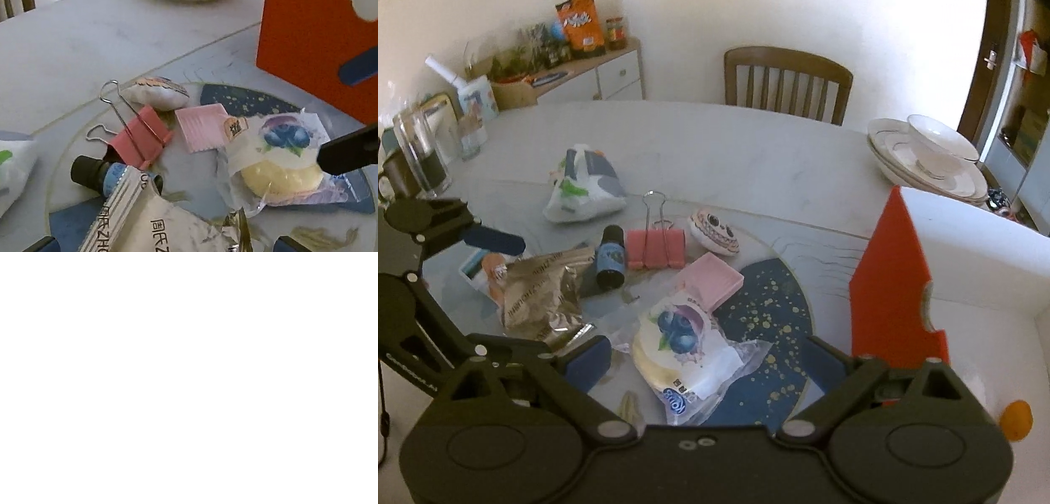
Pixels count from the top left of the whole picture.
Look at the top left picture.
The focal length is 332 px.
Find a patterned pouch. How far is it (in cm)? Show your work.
Pixel: (155, 92)
Edge pixels: (132, 83), (186, 103)
Span in pixels = √((186 - 132)² + (103 - 83)²) = 58 px
True span ≈ 4.7 cm
Distance from the camera = focal length × true span / span in pixels = 332 × 4.7 / 58 = 26.9 cm
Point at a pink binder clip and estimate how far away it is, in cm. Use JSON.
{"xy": [140, 135], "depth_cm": 24.1}
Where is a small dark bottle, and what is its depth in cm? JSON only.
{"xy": [95, 174], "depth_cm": 21.4}
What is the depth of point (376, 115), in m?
0.265
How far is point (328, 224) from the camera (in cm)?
20.7
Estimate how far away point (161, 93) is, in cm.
25.1
